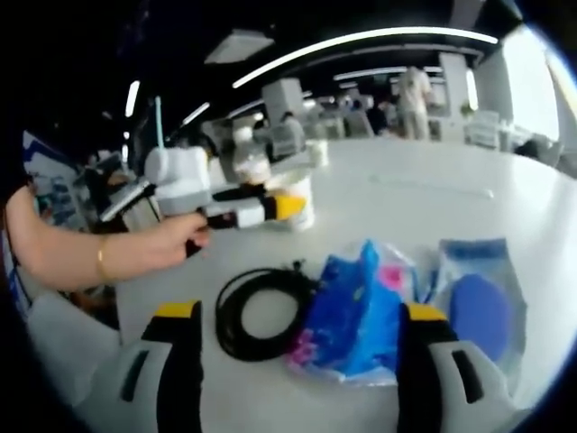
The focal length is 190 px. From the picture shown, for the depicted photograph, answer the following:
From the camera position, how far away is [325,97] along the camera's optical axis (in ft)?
12.03

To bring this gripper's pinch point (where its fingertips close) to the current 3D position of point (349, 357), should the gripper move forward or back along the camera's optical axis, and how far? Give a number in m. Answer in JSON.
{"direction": "back", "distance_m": 0.026}

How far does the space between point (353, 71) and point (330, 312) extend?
5603mm

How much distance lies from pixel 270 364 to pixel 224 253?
0.687 ft

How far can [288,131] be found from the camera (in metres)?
2.77

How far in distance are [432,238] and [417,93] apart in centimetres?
244.2

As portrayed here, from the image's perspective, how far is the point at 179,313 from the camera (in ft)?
0.25

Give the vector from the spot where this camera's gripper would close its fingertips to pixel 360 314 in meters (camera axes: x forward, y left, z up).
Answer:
(0.001, -0.037, -0.017)

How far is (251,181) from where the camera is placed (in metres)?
0.31

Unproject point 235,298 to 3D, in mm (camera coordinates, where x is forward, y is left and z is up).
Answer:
(204, 71, -91)

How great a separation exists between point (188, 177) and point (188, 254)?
0.332 feet

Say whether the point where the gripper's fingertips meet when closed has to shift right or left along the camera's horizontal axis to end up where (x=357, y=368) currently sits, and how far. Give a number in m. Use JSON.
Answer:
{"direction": "right", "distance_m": 0.030}

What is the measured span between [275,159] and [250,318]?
10.368 ft

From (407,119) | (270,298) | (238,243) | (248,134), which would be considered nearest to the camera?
(270,298)

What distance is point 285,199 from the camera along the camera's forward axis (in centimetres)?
23.9

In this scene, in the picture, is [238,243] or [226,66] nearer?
[238,243]

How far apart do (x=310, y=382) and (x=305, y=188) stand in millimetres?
246

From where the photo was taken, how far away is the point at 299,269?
221 mm

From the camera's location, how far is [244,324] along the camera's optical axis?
180 mm

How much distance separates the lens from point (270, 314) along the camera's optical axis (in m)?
0.19

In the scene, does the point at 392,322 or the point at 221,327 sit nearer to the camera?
the point at 392,322

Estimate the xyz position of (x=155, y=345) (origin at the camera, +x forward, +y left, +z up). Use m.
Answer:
(0.156, 0.182, -0.161)

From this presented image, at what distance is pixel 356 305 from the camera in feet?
0.48

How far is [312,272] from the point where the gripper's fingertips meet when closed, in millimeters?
100

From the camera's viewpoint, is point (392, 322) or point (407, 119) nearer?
point (392, 322)

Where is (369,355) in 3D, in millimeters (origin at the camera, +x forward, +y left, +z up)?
(109, -54, -101)

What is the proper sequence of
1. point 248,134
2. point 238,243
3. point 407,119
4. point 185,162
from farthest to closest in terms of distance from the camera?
point 407,119, point 238,243, point 248,134, point 185,162
